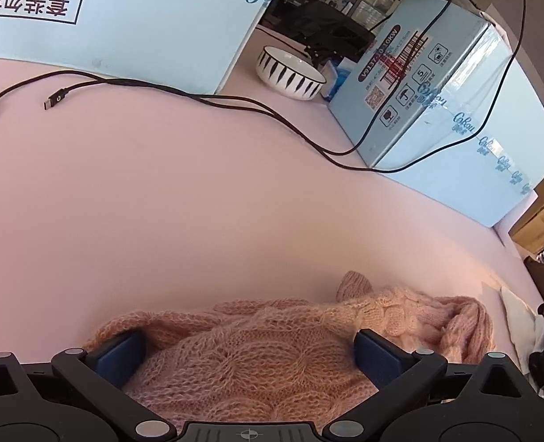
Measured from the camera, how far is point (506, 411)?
0.052 m

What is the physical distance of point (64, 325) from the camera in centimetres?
12.9

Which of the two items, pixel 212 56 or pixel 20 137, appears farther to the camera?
pixel 212 56

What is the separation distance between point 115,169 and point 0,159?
87mm

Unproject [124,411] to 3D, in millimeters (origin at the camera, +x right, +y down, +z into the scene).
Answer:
(-32, 41, 59)

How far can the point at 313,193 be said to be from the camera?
32.1 centimetres

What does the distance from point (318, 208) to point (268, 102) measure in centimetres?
19.1

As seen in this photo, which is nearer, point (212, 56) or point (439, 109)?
point (212, 56)

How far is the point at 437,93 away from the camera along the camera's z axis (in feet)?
1.172

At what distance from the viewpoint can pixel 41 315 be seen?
0.409ft

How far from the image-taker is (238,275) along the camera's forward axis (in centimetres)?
20.6

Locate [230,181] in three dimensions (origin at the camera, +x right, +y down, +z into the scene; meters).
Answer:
(-0.033, -0.032, 0.266)

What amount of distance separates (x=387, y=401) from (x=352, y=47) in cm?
80.8

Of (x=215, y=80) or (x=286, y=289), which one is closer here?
(x=286, y=289)

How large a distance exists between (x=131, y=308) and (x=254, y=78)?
1.344 feet

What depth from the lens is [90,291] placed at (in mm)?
148

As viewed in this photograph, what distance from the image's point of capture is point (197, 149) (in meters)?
0.275

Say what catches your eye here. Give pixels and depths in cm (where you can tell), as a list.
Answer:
- black-and-white bowl (289, 72): 43.3 cm
- pink table (161, 211): 20.8 cm
- pink cable-knit sweater (250, 358)
